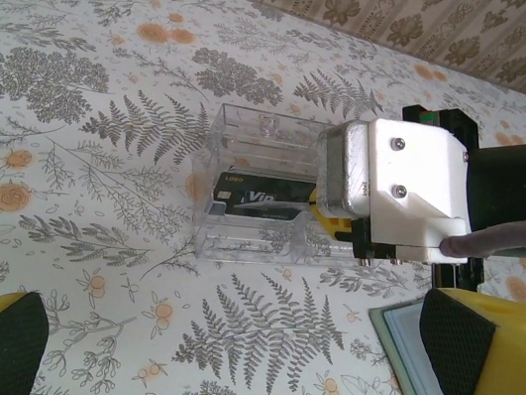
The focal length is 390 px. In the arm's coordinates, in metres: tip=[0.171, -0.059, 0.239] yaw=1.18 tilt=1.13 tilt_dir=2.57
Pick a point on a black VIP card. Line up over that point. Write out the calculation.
Black VIP card: at (236, 189)
Spot straight below the gripper: below the image
Gap right in the image ≈ 0.069 m
Gap up in the image ≈ 0.156 m
Image right, in the arm's axes = (cos(yaw), sin(yaw)) = (cos(1.18), sin(1.18)) = (0.381, 0.925)
Image up, in the arm's axes = (-sin(yaw), cos(yaw)) = (-0.925, 0.381)
Move = gap right · image right + gap up · image up = 0.069 · (0.381, 0.925) + 0.156 · (-0.925, 0.381) = (-0.118, 0.123) m
Target = tip + move = (0.171, -0.059) + (-0.118, 0.123) = (0.053, 0.064) m
Distance to move = √((-0.118)² + 0.123²) = 0.170 m
Already lined up (within 0.02 m)? 0.170 ≥ 0.02, so no
